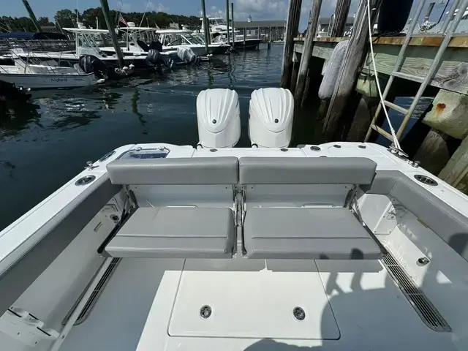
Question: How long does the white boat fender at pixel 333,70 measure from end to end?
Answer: approx. 1.0 meters

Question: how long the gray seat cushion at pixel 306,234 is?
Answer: approx. 0.9 meters

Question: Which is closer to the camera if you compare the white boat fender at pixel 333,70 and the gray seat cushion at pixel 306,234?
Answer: the gray seat cushion

